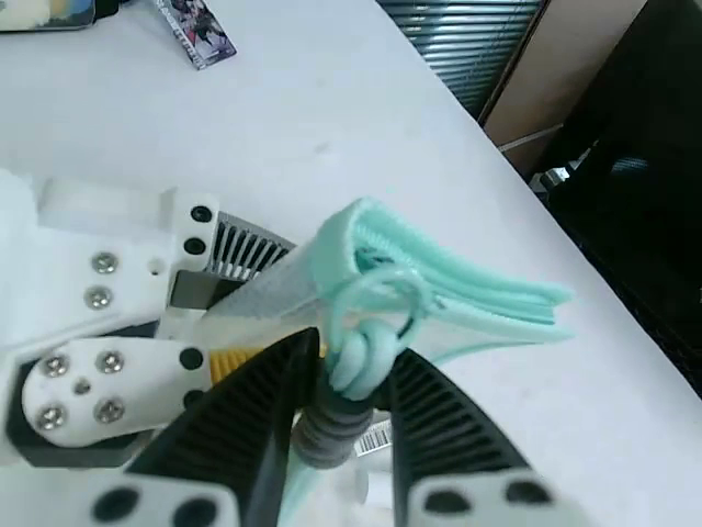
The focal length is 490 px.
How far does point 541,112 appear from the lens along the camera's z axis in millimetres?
1380

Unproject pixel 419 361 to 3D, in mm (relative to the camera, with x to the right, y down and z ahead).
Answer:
(14, 24, 120)

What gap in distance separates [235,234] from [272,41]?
41.6cm

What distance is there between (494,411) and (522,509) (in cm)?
31.8

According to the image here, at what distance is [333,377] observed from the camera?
0.395ft

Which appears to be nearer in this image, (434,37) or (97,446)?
(97,446)

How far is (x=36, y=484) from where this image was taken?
254 millimetres

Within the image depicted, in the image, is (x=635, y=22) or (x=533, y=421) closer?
(x=533, y=421)

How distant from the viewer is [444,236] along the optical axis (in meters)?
0.453

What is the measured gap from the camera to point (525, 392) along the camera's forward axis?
395 mm

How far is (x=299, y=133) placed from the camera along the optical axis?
0.455 metres

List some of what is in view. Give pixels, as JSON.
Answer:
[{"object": "pouch", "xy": [440, 293]}, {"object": "teal zipper pull cord", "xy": [361, 355]}]

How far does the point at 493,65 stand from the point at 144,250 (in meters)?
1.255

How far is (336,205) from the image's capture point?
1.399 ft

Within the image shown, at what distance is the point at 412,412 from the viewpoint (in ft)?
0.336

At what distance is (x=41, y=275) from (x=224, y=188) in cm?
29.9

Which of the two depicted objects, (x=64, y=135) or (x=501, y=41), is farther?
(x=501, y=41)

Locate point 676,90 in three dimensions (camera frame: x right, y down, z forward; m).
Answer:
(0.317, -0.175, 0.499)
